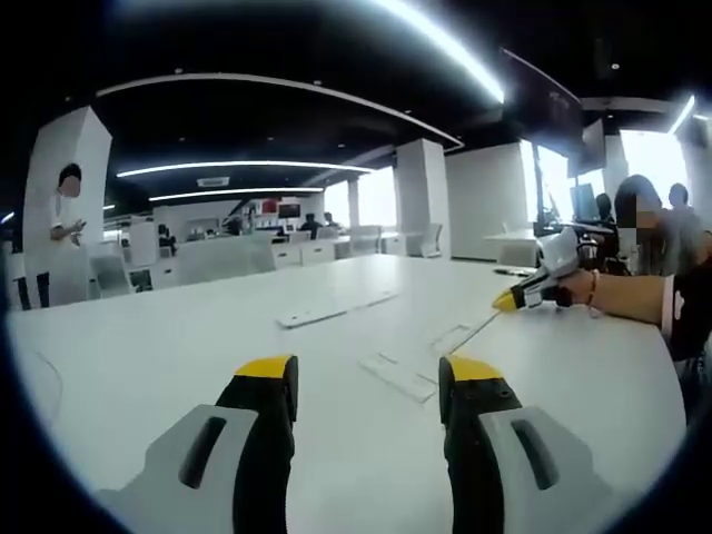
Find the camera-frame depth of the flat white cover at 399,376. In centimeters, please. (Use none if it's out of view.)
about 26 cm

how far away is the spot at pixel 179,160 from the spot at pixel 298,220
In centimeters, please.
about 341 cm

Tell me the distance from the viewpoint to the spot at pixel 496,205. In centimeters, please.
about 456 cm

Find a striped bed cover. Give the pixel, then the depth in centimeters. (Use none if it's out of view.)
none

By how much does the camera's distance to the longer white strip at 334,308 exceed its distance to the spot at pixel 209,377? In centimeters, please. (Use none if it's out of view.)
about 25 cm

